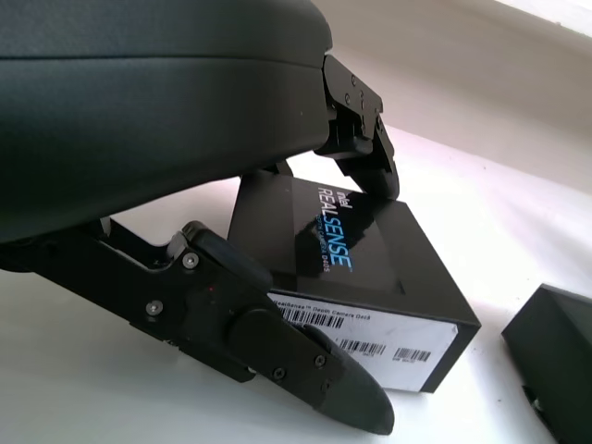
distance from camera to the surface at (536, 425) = 5.8in
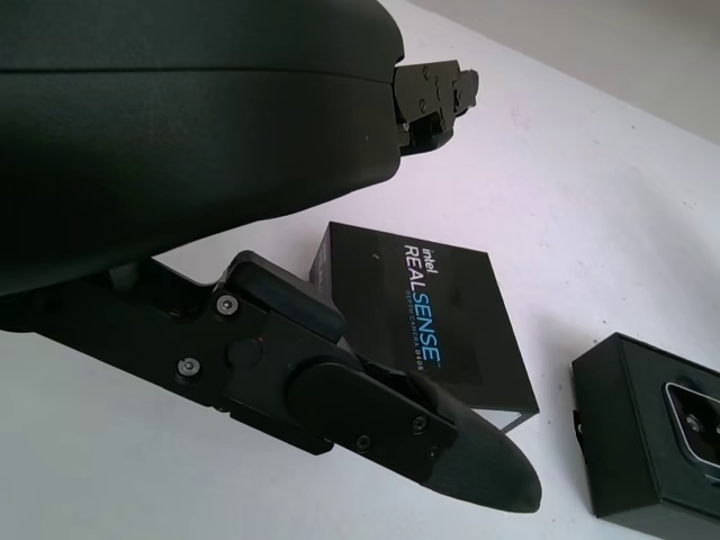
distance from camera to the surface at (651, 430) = 7.9in
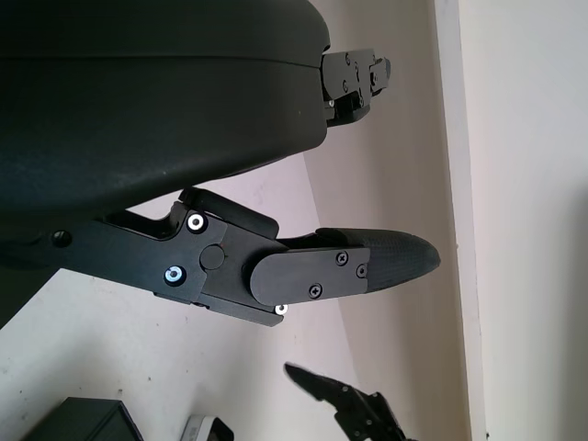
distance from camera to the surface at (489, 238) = 20.7in
